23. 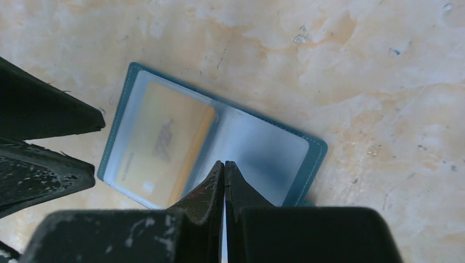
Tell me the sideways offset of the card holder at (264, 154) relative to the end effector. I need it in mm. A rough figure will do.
Right by 25 millimetres

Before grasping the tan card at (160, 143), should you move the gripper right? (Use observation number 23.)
No

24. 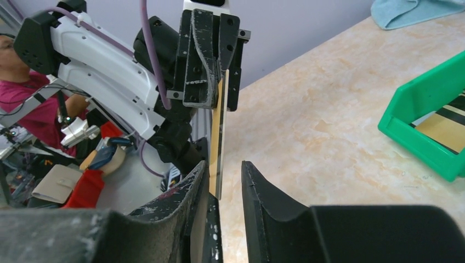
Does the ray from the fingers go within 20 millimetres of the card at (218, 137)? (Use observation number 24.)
Yes

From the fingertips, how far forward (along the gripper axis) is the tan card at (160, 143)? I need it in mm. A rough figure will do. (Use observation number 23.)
Roughly 28 millimetres

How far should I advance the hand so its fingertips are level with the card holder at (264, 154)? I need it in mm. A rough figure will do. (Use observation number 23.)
Roughly 12 millimetres

